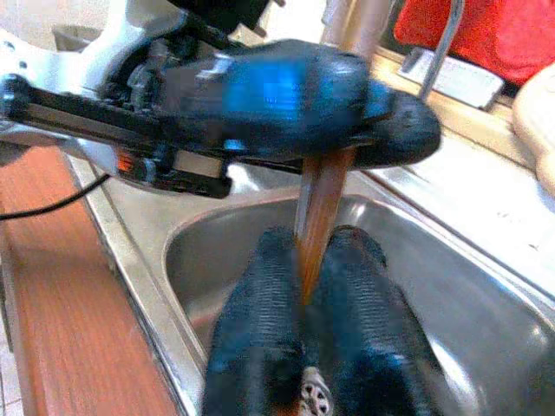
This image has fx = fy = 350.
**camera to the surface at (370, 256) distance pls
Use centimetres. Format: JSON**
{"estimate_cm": 7.9}

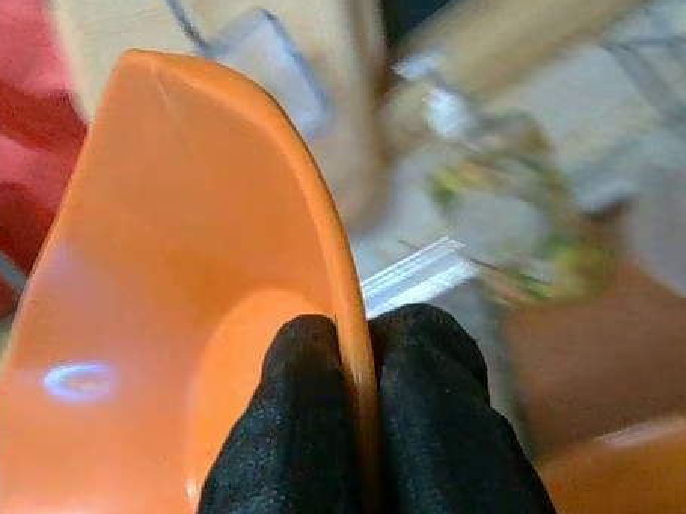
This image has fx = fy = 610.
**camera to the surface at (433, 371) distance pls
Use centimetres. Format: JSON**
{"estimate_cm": 7.2}

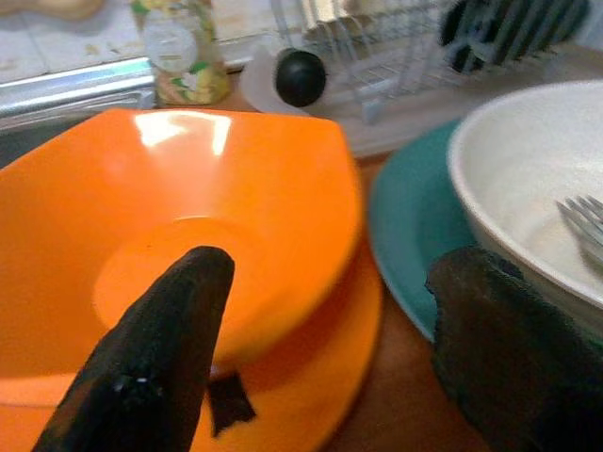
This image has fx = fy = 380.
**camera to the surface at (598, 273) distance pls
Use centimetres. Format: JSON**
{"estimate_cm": 16.6}

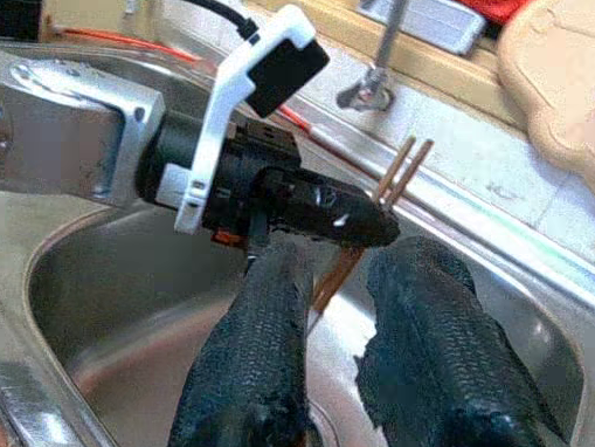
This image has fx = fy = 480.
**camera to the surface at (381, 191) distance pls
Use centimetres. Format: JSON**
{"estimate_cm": 26.8}

